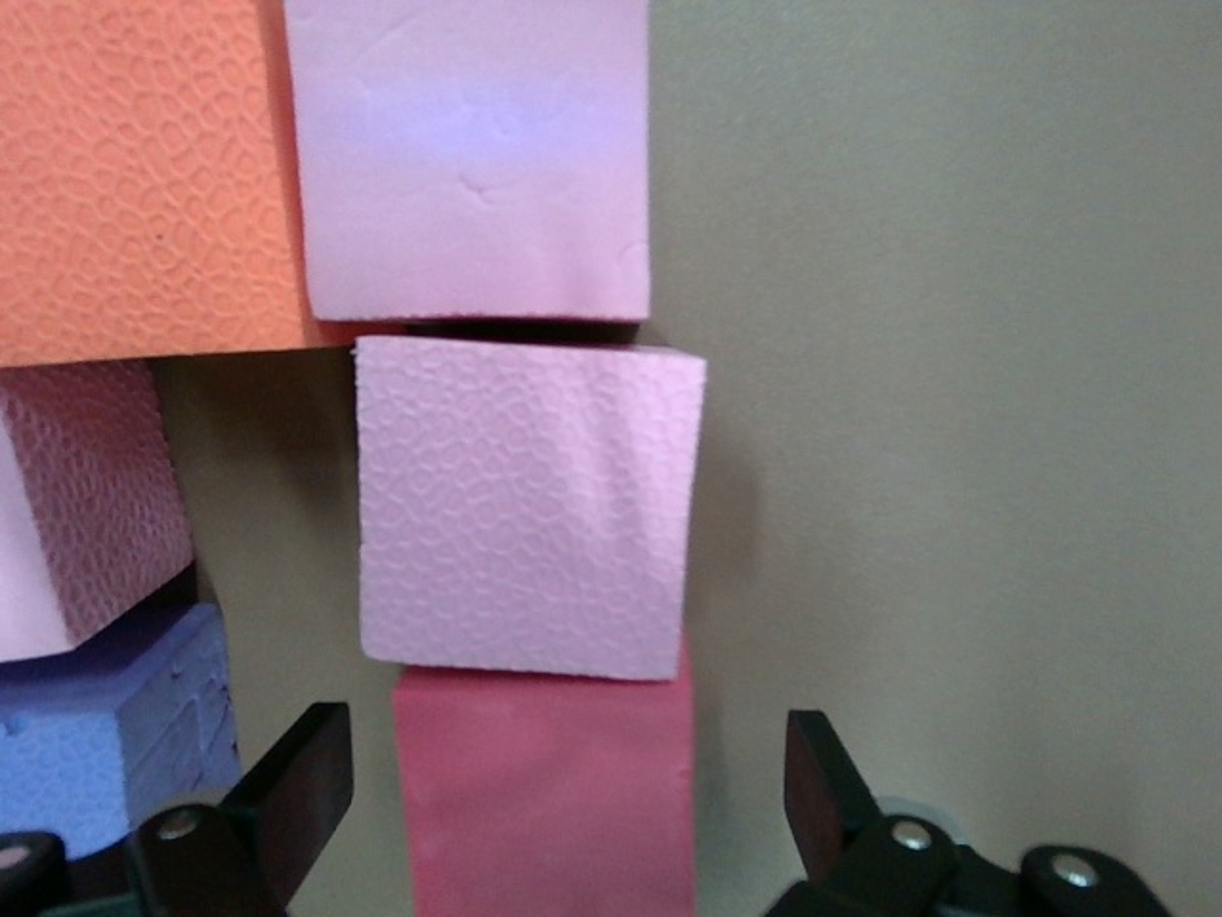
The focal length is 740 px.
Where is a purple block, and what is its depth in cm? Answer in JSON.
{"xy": [527, 472], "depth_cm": 13.0}
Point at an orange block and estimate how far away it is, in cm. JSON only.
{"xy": [149, 209], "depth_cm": 12.3}
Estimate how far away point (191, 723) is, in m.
0.181
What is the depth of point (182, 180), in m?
0.122
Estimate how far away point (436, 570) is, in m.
0.134
